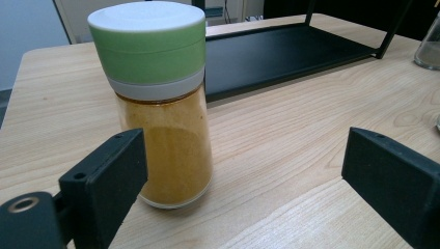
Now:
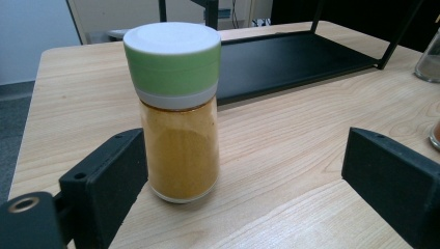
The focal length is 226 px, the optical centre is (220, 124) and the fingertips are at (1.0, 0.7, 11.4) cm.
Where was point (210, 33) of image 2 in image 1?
[191, 10]
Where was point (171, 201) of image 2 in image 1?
[160, 207]
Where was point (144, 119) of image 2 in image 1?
[121, 115]
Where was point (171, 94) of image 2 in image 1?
[148, 82]
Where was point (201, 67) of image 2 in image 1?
[182, 48]
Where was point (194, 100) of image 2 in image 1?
[177, 88]
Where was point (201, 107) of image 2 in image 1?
[186, 97]
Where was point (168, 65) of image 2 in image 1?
[141, 46]
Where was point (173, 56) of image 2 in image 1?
[145, 34]
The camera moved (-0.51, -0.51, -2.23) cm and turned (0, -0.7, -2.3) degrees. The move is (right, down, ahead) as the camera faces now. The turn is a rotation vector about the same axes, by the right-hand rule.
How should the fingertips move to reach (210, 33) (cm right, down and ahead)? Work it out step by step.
Same point in image 1: (191, 10)
Lens distortion: small
Without the rotation = (191, 10) rotated by (0, 0.7, 2.3) degrees = (198, 9)
Parallax in y = 9 - 33 = -24 px
Pixels from centre = 9 - 124 = -115 px
Depth = (focal length * move down - pixels from centre * move ahead) / parallax = (226 * (-0.51) - (-115) * (-2.23)) / (-24) = (-115.26 - 256.45) / (-24) = -371.71 / (-24) = 15.5 cm
Right of the camera = (x - centre x) * depth / focal length = (210 - 220) * 15.5 / 226 = -0.7 cm
Down from the camera = (y - centre y) * depth / focal length = (33 - 124) * 15.5 / 226 = -6.2 cm
From the fingertips = (right, down, depth) - fingertips = (-0.7, -6.2, 15.5) - (1.0, 0.7, 11.4) = (-1.7, -6.9, 4.1) cm
Would the fingertips close on that exact spot? no
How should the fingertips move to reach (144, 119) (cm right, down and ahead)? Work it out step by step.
Same point in image 1: (121, 115)
Lens distortion: small
Without the rotation = (121, 115) rotated by (0, 0.7, 2.3) degrees = (125, 111)
Parallax in x = 125 - 144 = -19 px
Pixels from centre = 125 - 220 = -95 px
Depth = (focal length * move right - pixels from centre * move ahead) / parallax = (226 * (-0.51) - (-95) * (-2.23)) / (-19) = (-115.26 - 211.85) / (-19) = -327.11 / (-19) = 17.2 cm
Right of the camera = (x - centre x) * depth / focal length = (144 - 220) * 17.2 / 226 = -5.8 cm
Down from the camera = (y - centre y) * depth / focal length = (119 - 124) * 17.2 / 226 = -0.4 cm
From the fingertips = (right, down, depth) - fingertips = (-5.8, -0.4, 17.2) - (1.0, 0.7, 11.4) = (-6.8, -1.1, 5.8) cm
Would the fingertips close on that exact spot? no
